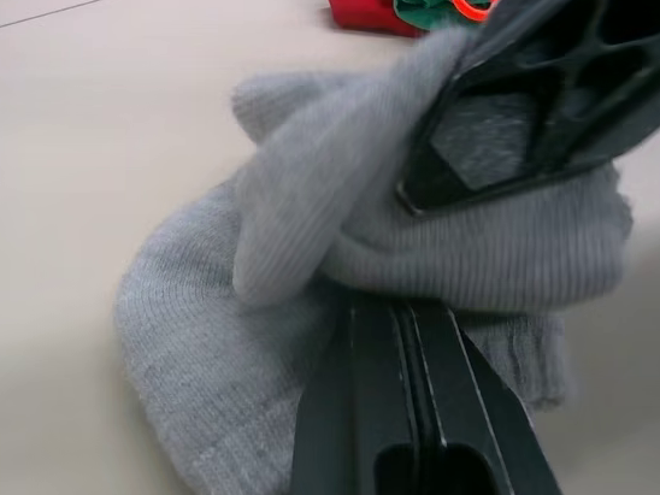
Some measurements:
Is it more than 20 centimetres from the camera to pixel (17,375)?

no

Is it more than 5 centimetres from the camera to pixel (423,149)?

yes

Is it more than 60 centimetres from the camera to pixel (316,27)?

no

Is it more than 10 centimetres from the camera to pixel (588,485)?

no

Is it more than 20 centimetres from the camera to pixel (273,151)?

no

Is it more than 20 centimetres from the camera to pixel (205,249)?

no

